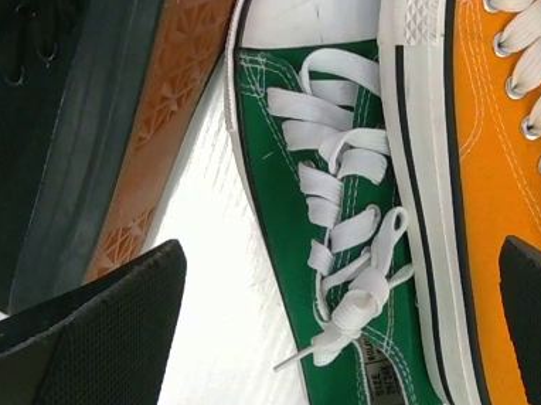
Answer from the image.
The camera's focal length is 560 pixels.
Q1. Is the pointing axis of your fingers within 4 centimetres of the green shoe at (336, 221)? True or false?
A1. False.

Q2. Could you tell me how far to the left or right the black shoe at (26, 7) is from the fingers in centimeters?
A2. Left 12.4 centimetres.

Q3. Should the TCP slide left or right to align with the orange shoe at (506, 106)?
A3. Right.

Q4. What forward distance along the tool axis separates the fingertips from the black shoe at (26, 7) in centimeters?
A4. 11.2 centimetres.

